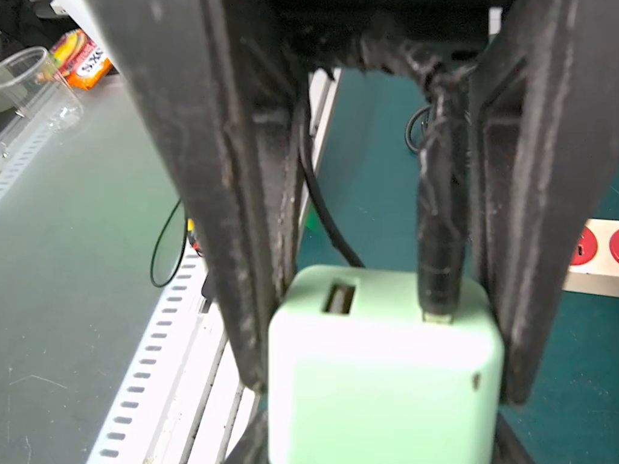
**Question:** Hey, which is nearer the camera, pixel [573, 410] or pixel [34, 440]?
**Answer:** Pixel [573, 410].

**Question:** Is pixel [449, 324] nearer the camera than pixel [9, 96] is?
**Answer:** Yes.

**Question:** What depth does the camera see pixel [563, 48] at?
**Answer:** Around 5 cm.

**Question:** Report the depth value at pixel [106, 429].
**Answer:** Around 37 cm.

**Question:** Taking 20 cm as the threshold, is pixel [110, 357] beyond it from the camera?
**Answer:** Yes.

**Question:** Give the 3D distance separating pixel [9, 96] and pixel [573, 410].
**Answer:** Around 86 cm.

